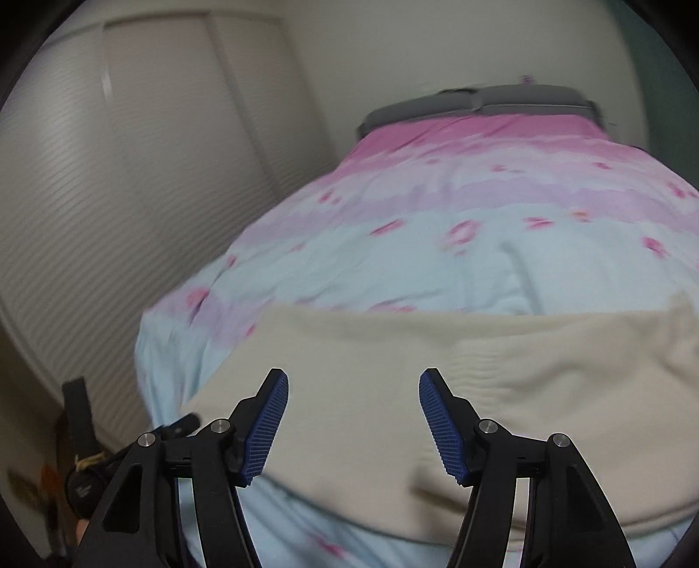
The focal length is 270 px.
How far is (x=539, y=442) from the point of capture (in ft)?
0.213

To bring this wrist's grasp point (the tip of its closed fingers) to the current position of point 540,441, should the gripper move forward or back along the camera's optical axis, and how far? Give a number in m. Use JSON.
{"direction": "back", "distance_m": 0.064}

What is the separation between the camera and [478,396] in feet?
0.672

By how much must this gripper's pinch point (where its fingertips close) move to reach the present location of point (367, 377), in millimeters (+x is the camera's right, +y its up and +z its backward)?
(15, -43, -144)

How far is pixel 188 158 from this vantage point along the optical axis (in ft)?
3.679

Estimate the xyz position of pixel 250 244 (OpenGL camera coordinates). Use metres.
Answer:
(-0.322, 0.177, -0.804)

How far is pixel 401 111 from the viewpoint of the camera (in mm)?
1576

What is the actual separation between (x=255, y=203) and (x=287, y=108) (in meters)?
0.920

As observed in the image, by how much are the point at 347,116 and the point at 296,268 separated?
2.126 metres

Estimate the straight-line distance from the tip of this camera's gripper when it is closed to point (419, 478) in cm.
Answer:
11.5

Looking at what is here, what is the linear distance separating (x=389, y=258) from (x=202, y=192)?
131.0 centimetres

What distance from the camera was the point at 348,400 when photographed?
0.256 meters

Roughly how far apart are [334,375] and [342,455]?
3.90 inches

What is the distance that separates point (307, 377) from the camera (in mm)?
299

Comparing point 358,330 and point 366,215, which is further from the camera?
point 366,215

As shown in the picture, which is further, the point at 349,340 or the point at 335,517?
the point at 349,340

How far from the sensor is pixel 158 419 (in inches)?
13.33

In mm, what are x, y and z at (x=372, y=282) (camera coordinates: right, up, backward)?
(31, 26, -398)

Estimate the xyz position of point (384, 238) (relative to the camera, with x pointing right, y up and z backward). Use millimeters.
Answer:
(57, 108, -466)

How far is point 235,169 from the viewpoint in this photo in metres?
1.403

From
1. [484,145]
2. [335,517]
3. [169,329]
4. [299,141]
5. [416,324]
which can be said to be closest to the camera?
[335,517]

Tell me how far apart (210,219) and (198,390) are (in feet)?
4.173

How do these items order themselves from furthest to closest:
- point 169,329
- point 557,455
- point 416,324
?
point 169,329
point 416,324
point 557,455

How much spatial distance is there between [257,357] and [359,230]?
1.095 feet

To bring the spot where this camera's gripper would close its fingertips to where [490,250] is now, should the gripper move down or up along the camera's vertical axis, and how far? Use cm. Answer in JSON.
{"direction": "up", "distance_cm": 10.7}

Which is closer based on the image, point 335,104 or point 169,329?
point 169,329

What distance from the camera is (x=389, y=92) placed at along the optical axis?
1.700 m
